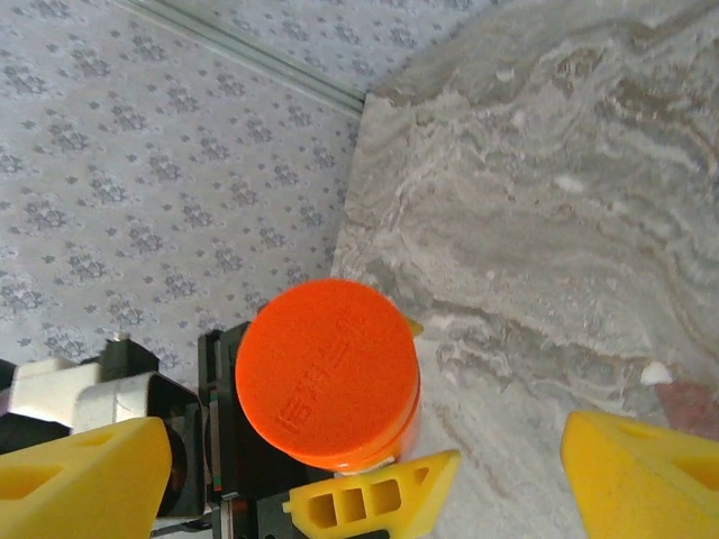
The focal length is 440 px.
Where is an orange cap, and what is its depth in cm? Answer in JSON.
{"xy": [328, 371], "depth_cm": 10.3}
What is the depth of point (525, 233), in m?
0.43
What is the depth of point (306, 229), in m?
0.81
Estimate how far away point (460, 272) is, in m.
0.49
